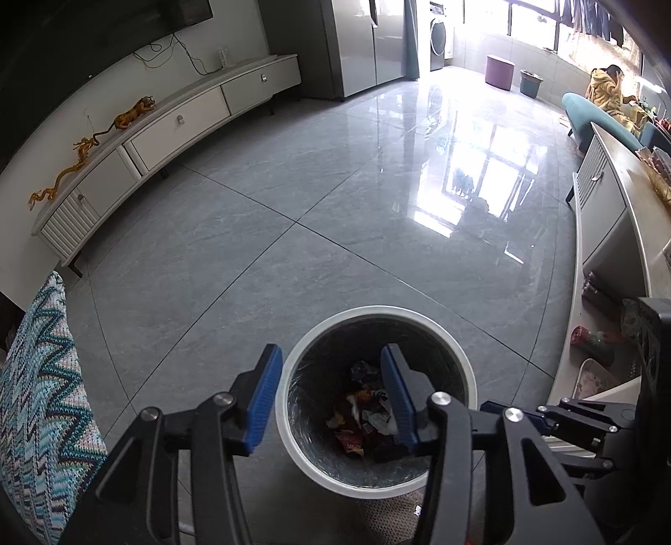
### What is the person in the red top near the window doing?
The person near the window is wearing yellow, not red, and is sitting down, but what they are doing isn't clear.

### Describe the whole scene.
A two-jawed gripper is held over a round, lined bin with some rubbish in it, on a shiny grey tiled floor. A long low cabinet with animal figurines on it runs along the left, below a large dark screen. In the background there is a fridge, a washing machine and a person in yellow near a bright window.

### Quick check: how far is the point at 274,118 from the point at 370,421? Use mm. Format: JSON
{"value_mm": 1618}

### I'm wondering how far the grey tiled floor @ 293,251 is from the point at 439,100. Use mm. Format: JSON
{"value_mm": 1577}

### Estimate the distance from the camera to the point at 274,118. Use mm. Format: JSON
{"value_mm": 1331}

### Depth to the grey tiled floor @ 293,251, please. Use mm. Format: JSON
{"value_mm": 735}

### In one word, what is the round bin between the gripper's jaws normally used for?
Trash

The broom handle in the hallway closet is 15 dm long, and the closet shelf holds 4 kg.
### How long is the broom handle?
15 dm

